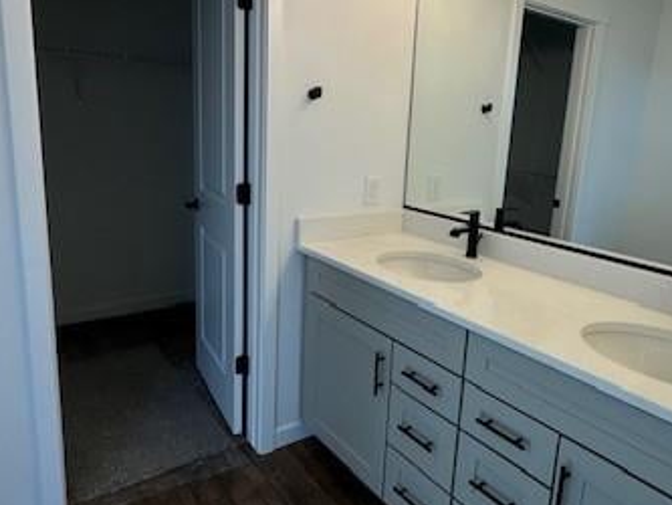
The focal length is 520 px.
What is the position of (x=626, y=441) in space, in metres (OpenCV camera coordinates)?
(0.60, 0.39, 1.05)

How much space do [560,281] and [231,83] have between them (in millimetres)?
1366

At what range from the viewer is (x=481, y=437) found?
140 cm

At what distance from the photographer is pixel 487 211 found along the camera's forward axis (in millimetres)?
2035

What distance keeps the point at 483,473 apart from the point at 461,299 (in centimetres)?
47

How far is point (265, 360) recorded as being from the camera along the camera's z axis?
82.6 inches

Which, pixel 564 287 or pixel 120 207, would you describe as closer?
pixel 564 287

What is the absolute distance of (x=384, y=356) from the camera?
5.62 ft

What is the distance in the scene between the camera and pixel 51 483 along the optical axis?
1.75 meters

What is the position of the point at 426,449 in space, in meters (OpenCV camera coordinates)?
(0.29, 0.59, 1.59)

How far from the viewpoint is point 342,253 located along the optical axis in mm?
1921

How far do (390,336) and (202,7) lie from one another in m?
1.61

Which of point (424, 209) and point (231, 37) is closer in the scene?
point (231, 37)

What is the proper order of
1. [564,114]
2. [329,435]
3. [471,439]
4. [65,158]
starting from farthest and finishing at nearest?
[65,158], [329,435], [564,114], [471,439]

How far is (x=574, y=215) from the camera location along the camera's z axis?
1707mm

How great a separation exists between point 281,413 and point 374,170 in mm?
1086

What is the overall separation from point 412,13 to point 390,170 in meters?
0.66

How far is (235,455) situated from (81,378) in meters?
1.02

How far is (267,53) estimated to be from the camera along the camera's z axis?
5.80 ft

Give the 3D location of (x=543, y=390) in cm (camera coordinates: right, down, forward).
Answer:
(50, 32, 120)

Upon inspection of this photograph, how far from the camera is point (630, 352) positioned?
136 cm

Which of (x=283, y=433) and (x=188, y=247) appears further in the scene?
(x=188, y=247)

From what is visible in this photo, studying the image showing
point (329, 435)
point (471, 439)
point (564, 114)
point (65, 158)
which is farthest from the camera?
point (65, 158)
